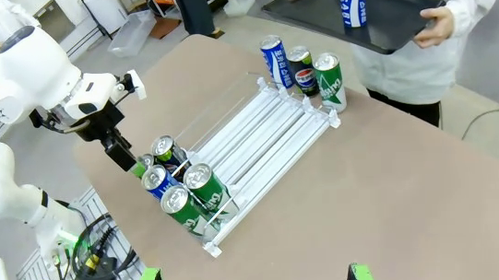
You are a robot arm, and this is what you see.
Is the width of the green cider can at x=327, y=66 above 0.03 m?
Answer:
yes
